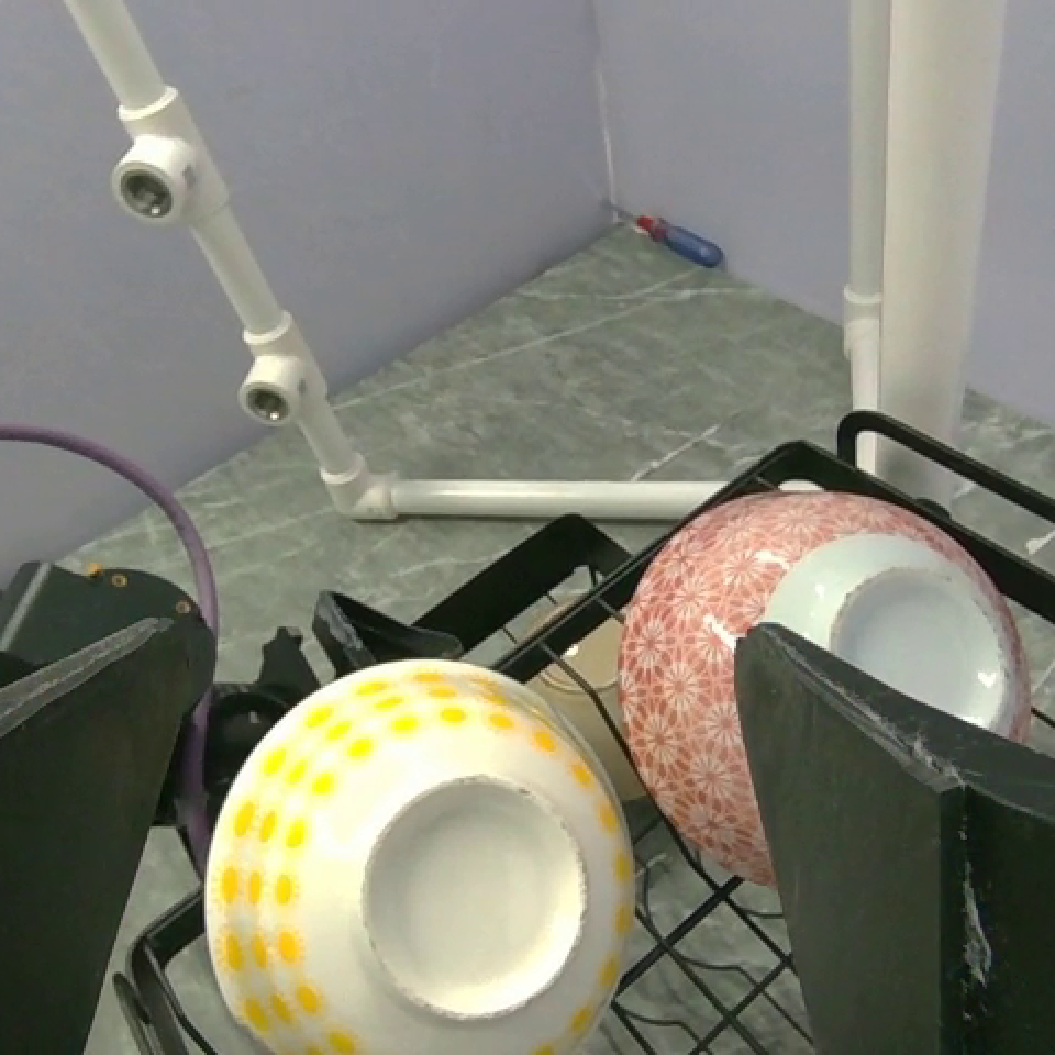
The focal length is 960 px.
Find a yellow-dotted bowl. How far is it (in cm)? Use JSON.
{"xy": [418, 862], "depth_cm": 21.4}
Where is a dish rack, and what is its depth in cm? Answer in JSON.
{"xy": [708, 998], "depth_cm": 42.7}
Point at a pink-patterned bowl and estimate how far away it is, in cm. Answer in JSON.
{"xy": [831, 565], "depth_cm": 23.5}
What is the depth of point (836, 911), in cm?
10.6
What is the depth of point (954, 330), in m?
0.268
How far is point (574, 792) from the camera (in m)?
0.238
